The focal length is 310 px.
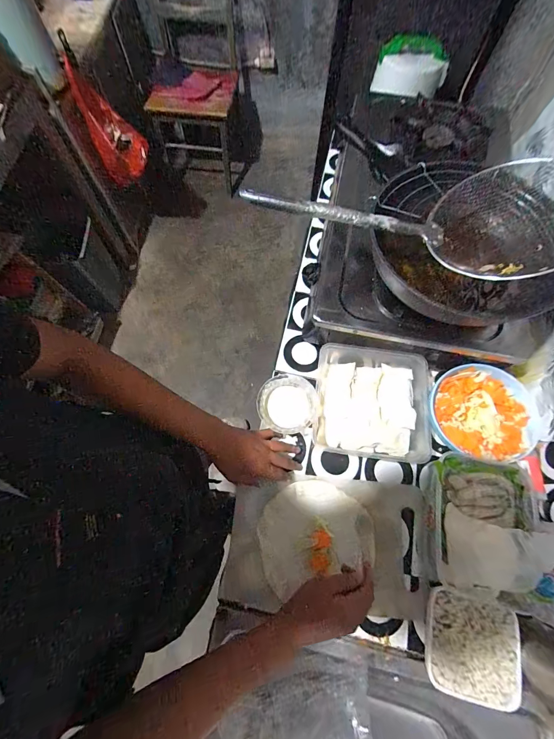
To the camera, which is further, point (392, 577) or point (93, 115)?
point (93, 115)

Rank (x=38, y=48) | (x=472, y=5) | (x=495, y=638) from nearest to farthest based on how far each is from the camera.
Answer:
(x=495, y=638)
(x=38, y=48)
(x=472, y=5)

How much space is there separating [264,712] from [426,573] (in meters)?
0.305

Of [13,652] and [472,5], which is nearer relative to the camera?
[13,652]

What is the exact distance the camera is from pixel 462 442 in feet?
1.717

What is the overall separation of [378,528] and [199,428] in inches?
13.86

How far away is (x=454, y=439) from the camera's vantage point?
0.528 metres

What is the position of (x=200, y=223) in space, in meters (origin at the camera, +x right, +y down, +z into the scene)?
(-0.461, -0.873, 1.859)

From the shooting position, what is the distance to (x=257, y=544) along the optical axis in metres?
0.516

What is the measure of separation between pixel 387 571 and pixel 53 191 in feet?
4.660

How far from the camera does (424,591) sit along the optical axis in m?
0.496

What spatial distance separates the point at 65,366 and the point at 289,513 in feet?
1.344

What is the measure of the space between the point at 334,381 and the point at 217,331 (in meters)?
1.162

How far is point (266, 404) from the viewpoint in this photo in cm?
58.0

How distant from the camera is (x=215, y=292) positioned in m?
1.750

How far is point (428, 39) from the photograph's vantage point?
3.695 feet

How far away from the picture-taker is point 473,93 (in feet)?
4.312

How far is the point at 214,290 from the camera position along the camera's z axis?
1.753m

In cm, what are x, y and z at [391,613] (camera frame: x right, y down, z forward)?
(17.9, 38.3, 48.6)

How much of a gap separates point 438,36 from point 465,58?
16.5cm

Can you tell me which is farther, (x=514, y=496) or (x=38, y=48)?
(x=38, y=48)

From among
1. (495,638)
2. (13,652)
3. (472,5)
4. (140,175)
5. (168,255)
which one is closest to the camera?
(13,652)

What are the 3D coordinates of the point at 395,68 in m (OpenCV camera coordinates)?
(0.453, -1.148, 1.180)
